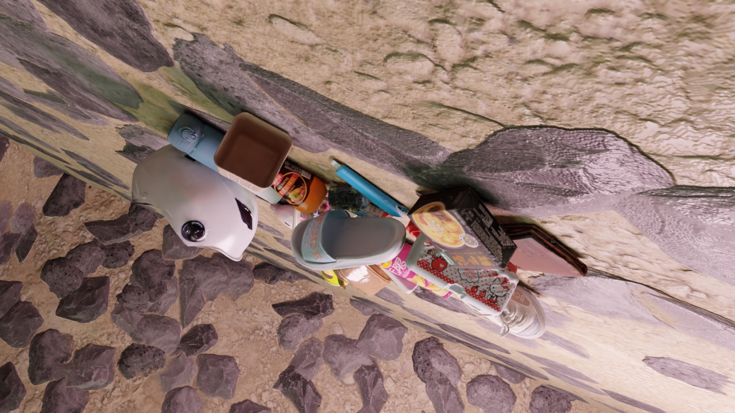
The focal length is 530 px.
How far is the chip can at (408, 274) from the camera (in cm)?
108.0
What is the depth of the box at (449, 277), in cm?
87.1
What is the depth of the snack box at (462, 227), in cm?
72.0
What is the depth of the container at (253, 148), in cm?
79.8
